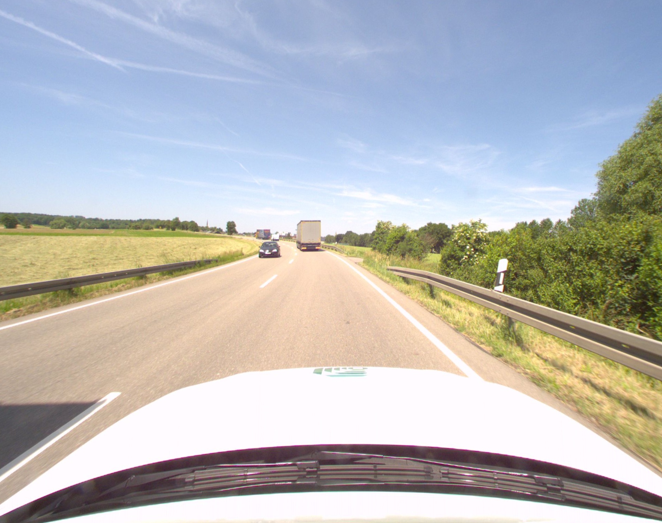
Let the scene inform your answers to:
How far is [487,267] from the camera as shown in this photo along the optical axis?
13.8 metres

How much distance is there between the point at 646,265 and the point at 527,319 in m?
5.39

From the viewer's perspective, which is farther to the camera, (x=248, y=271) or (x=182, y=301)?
(x=248, y=271)

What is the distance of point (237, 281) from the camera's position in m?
13.1

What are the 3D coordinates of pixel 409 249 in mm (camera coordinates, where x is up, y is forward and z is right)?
(1059, 29442, 6908)

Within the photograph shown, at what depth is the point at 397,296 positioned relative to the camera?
8994 mm

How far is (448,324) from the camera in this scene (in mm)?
5996

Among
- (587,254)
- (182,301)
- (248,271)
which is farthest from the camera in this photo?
(248,271)

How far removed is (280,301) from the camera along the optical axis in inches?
341

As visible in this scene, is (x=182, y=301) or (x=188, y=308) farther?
(x=182, y=301)

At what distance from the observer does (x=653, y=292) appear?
725 cm

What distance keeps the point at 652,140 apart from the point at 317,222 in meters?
31.8

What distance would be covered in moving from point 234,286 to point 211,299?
2369 millimetres

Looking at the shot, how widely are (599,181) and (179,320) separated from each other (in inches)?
1444

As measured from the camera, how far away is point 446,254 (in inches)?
768

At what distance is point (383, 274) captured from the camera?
1403 cm

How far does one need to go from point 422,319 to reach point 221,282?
892 cm

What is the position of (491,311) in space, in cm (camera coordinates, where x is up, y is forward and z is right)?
(-85, 590, 280)

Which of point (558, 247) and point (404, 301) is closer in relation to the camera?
point (404, 301)

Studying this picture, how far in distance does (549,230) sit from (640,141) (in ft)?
75.2

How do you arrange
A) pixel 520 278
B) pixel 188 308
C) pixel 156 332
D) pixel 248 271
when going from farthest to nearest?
pixel 248 271, pixel 520 278, pixel 188 308, pixel 156 332

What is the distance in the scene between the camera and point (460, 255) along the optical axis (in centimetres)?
1840

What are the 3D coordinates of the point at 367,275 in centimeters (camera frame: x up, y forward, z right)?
(-57, 1443, 156)
